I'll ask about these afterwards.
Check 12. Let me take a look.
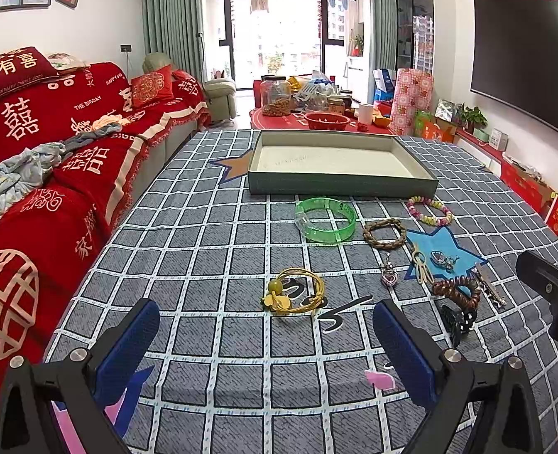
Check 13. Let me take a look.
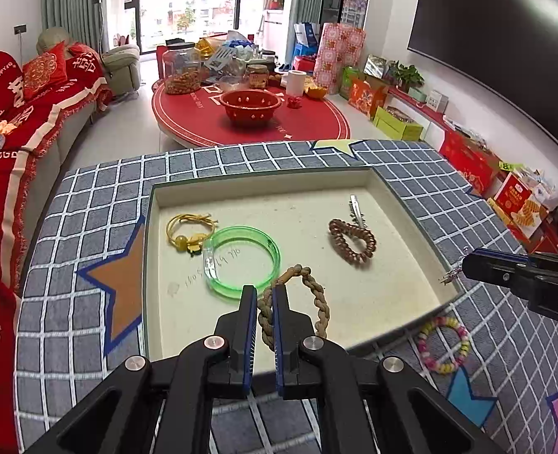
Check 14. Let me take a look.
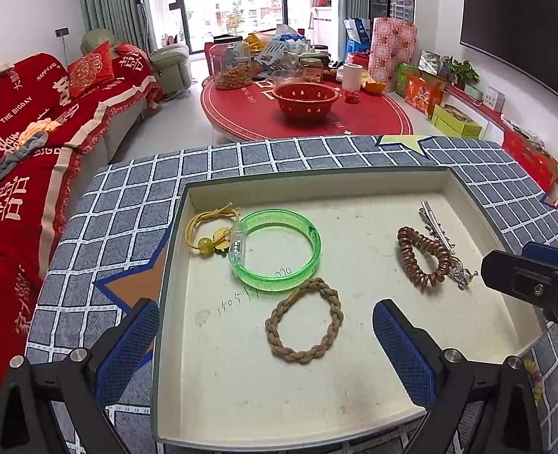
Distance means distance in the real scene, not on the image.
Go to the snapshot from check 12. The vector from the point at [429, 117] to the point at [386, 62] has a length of 1.303 m.
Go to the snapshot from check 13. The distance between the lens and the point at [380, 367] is 0.063 m.
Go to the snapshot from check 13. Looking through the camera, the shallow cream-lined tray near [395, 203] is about 0.307 m away.
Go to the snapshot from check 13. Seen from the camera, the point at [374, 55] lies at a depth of 2.149 m.
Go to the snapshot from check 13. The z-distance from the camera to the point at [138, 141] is 1.406 m.
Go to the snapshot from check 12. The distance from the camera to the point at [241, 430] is 0.127 m.
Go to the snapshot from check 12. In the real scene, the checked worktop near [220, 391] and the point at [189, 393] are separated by 0.023 m, point to point.
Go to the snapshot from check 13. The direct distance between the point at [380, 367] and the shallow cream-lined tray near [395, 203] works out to 0.281 m.
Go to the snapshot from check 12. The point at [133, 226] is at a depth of 0.300 m.
